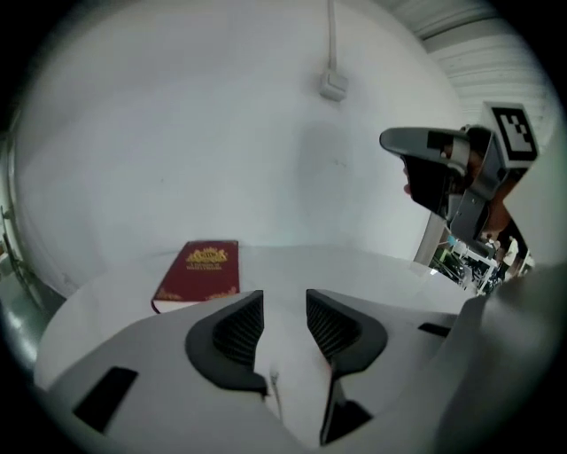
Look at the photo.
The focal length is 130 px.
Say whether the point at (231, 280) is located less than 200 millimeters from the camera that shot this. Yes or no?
no

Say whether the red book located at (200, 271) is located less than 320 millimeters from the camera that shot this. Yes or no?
yes

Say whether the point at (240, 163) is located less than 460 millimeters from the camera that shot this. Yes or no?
yes

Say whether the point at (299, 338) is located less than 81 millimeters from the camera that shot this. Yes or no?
no

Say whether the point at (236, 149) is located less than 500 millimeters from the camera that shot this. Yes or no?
yes

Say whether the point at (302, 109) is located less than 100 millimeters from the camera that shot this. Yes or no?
no

